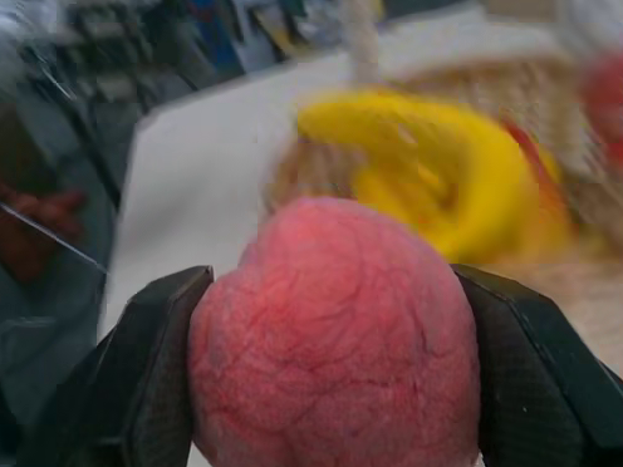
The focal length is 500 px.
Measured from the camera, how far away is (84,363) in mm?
63

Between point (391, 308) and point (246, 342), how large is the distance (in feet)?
0.069

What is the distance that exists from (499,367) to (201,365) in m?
0.044

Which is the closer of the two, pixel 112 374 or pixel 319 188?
pixel 112 374

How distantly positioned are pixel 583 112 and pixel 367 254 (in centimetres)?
28.0

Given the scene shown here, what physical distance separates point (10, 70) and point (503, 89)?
333 millimetres

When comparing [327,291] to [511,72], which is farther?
[511,72]

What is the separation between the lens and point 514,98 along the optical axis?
32.0 centimetres

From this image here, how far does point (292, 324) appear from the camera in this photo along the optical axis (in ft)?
0.227

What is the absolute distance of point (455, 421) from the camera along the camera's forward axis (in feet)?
0.240

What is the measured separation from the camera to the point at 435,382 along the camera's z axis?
7.2cm

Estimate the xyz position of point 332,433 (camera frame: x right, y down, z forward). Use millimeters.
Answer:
(3, 27, 67)

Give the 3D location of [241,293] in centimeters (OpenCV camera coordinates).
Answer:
(-1.1, 0.9, 7.5)

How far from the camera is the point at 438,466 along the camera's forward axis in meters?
0.072

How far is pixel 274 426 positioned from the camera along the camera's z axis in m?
0.068

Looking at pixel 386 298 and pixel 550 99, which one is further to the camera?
pixel 550 99

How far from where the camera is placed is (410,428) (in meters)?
0.069

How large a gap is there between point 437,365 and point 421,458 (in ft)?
0.043

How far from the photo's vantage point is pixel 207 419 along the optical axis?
73mm

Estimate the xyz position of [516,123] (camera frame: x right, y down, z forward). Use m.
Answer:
(0.132, -0.071, 0.326)
